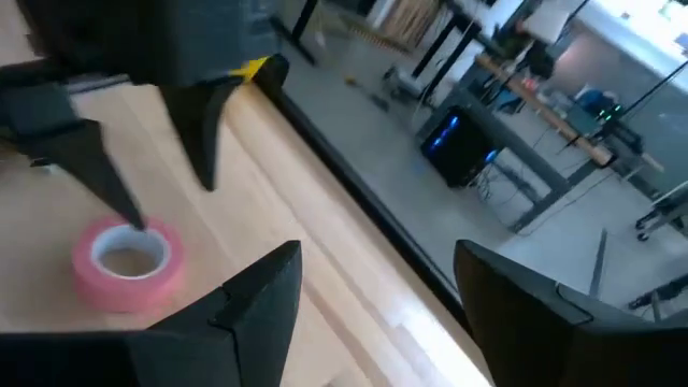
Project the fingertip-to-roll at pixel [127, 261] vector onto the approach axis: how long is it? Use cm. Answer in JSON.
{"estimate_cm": 11.1}
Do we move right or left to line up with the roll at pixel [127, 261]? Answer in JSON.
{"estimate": "left"}
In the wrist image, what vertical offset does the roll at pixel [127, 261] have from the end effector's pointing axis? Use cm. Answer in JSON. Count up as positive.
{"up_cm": -7.2}
